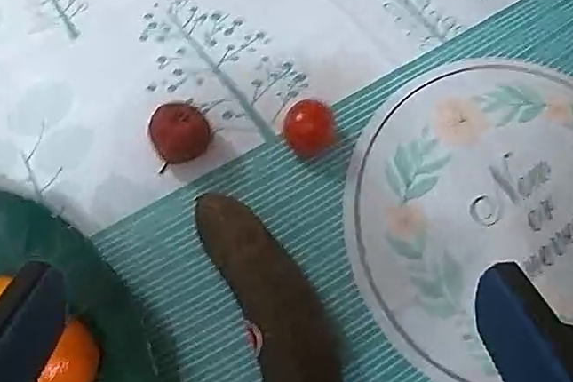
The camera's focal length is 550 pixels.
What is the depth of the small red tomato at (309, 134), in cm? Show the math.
True size: about 2.8 cm
Opposite edges: (309, 99), (309, 156)
Apparent size = 156 - 99 = 57 px
Distance from the camera = focal length * true size / apparent size = 550 * 2.8 / 57 = 27.0 cm
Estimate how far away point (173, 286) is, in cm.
25.0
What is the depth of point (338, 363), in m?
0.213
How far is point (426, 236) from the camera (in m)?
0.258
